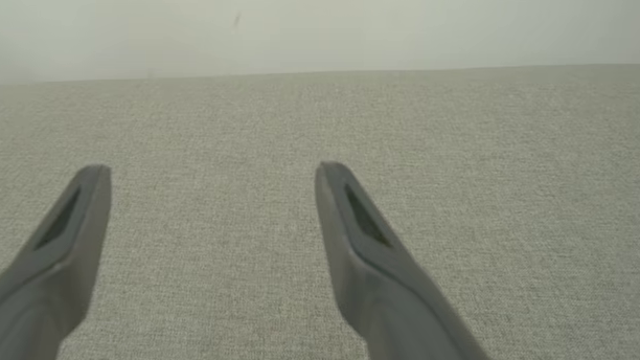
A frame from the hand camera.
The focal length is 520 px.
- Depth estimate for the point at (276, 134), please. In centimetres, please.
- about 35 centimetres
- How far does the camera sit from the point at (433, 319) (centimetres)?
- about 8 centimetres
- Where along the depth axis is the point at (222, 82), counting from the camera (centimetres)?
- about 44 centimetres
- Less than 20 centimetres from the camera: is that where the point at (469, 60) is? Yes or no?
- no
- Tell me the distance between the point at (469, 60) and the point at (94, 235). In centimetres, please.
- about 56 centimetres
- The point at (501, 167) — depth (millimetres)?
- about 325 millimetres
